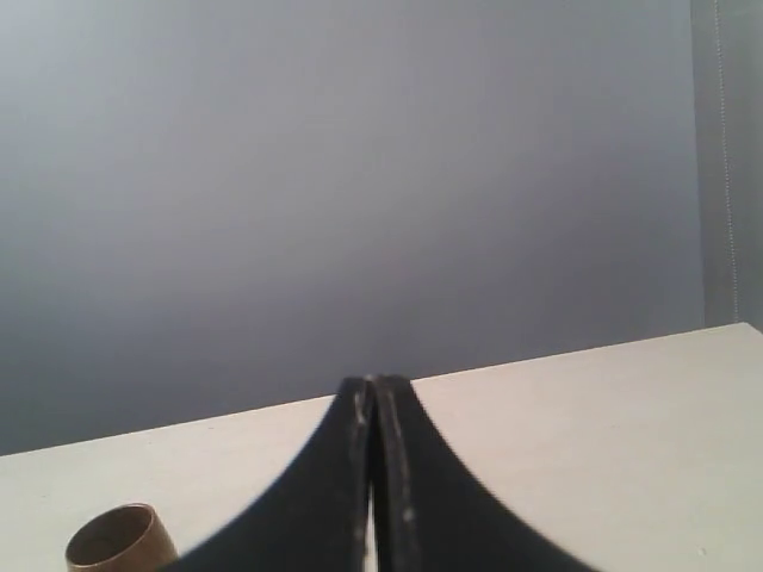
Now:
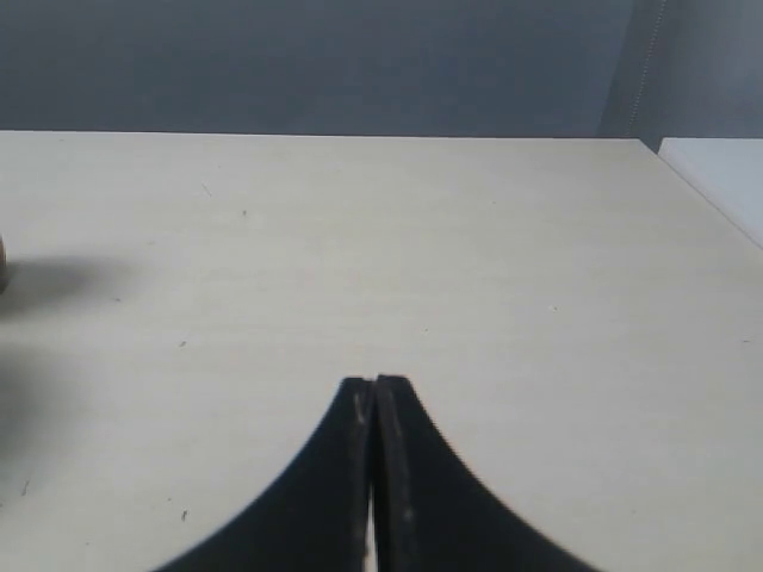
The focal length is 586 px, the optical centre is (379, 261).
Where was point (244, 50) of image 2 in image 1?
[350, 307]
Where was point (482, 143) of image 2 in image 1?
[583, 358]
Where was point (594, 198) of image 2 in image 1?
[713, 404]
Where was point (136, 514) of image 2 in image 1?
out of view
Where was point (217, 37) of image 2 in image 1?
[326, 302]
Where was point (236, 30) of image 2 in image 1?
[341, 293]
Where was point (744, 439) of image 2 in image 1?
out of view
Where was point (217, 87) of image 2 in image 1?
[331, 342]
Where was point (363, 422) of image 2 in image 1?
on the gripper
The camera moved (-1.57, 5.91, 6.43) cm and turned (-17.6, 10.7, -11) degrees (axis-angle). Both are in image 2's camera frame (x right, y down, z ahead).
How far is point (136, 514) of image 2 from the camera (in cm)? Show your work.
Same point in image 1: out of view, so can't triangulate
Estimated depth ≈ 28.5 cm
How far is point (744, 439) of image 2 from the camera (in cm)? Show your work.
Same point in image 1: out of view, so can't triangulate
Estimated depth ≈ 33.6 cm
